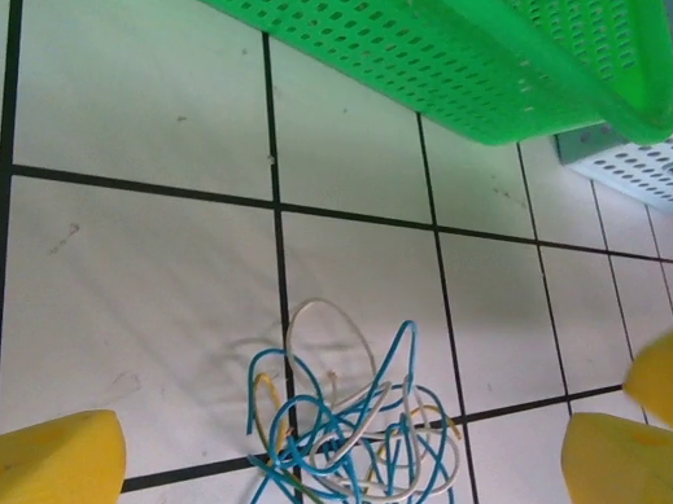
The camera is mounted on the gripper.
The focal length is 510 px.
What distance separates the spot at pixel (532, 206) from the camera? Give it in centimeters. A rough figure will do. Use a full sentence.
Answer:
The image puts the spot at pixel (532, 206) at a depth of 35 cm.
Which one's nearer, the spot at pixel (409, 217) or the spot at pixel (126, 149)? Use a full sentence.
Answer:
Of the spot at pixel (409, 217) and the spot at pixel (126, 149), nearest the camera position is the spot at pixel (126, 149).
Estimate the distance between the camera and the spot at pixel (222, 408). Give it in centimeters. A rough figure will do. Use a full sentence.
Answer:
The z-distance from the camera to the spot at pixel (222, 408) is 18 cm.
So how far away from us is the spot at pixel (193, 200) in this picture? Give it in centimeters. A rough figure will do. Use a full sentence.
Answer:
Looking through the camera, the spot at pixel (193, 200) is about 20 cm away.
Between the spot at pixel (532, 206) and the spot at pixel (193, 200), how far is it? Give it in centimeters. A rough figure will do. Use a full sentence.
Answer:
Measured point to point, the spot at pixel (193, 200) and the spot at pixel (532, 206) are 24 cm apart.
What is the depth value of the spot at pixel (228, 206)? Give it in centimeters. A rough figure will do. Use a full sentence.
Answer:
From where the picture was taken, the spot at pixel (228, 206) is about 21 cm away.
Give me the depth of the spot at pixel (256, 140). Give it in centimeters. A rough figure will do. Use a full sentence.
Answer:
From where the picture was taken, the spot at pixel (256, 140) is about 22 cm away.
